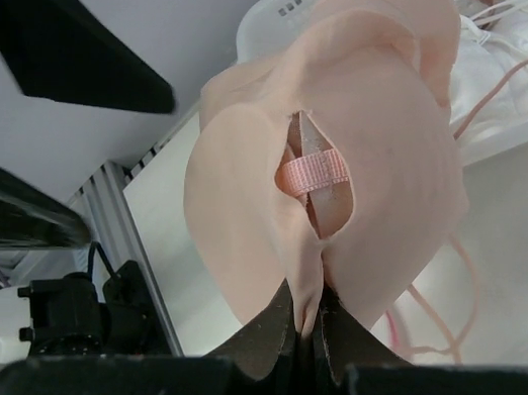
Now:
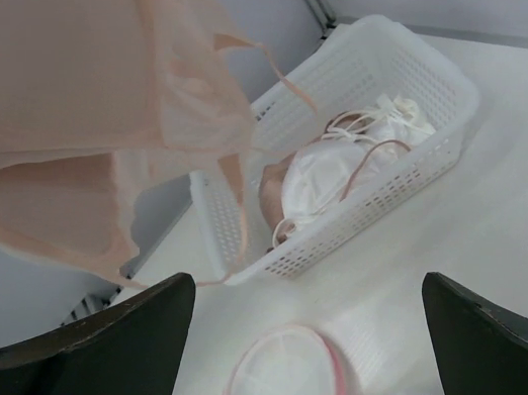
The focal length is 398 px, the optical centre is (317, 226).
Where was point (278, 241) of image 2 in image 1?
hidden
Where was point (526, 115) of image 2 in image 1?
out of view
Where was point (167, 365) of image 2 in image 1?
on the gripper
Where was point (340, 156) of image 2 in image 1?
[463, 69]
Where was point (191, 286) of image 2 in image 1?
on the gripper
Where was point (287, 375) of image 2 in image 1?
hidden
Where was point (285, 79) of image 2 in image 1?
out of view
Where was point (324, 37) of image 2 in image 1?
out of view
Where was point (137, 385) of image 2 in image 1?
on the gripper
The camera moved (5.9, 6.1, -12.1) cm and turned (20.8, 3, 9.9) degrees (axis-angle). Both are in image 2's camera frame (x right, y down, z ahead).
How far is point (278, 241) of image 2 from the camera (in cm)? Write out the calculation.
Match in image 1: hidden, so can't triangulate
Depth by eye ≈ 48.5 cm
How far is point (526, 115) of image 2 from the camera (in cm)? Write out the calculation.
Match in image 1: out of view, so can't triangulate
Depth by eye ≈ 46.9 cm
